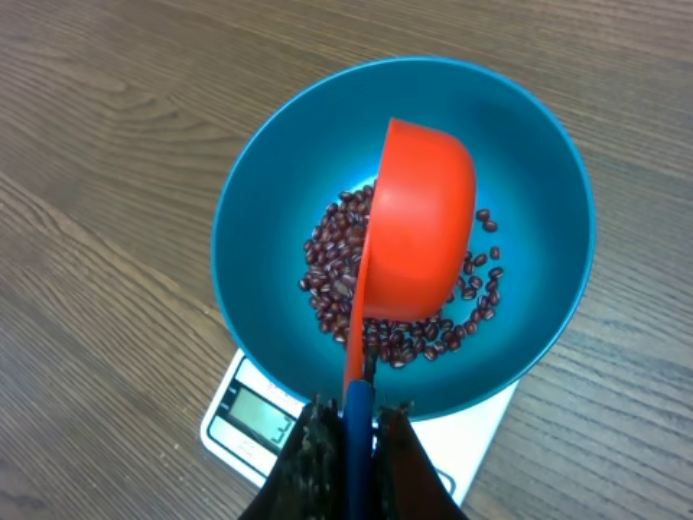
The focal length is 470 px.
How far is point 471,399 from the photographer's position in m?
0.174

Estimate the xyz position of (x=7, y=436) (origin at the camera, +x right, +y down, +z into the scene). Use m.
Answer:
(-0.240, 0.126, 0.343)

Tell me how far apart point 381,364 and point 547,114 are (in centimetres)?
14.3

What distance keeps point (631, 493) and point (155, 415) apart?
28.6cm

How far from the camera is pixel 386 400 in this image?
0.222 metres

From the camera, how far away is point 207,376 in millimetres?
315

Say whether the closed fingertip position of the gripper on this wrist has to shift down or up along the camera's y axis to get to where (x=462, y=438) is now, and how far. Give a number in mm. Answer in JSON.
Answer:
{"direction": "down", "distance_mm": 58}

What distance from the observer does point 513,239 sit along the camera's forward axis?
0.243 m

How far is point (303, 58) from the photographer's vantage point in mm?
380

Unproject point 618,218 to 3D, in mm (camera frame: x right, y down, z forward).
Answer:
(165, -25, 275)

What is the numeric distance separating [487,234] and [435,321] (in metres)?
0.055

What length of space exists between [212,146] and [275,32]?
0.115 metres

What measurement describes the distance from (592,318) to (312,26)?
311mm

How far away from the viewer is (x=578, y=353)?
258 mm

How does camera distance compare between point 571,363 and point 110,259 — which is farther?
point 110,259

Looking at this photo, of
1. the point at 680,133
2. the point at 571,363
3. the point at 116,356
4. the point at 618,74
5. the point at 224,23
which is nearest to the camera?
the point at 571,363

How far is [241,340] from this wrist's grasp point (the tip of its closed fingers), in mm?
121

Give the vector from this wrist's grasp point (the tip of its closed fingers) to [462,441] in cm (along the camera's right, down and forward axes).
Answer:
(5.6, 6.0, 14.5)

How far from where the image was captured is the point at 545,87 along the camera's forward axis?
1.034 ft

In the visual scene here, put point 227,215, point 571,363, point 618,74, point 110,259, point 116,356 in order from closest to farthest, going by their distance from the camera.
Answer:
point 227,215 → point 571,363 → point 618,74 → point 116,356 → point 110,259

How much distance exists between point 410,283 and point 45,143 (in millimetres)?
426

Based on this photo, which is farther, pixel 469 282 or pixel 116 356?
pixel 116 356

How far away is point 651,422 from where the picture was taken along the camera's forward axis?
23.8 cm

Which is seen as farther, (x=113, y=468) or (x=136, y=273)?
(x=136, y=273)

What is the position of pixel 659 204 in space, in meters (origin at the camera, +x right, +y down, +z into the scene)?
(0.188, -0.033, 0.271)

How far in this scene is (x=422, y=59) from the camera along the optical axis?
0.224m

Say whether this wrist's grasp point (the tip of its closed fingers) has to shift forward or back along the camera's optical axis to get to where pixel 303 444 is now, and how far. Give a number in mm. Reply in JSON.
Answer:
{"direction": "back", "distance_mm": 23}
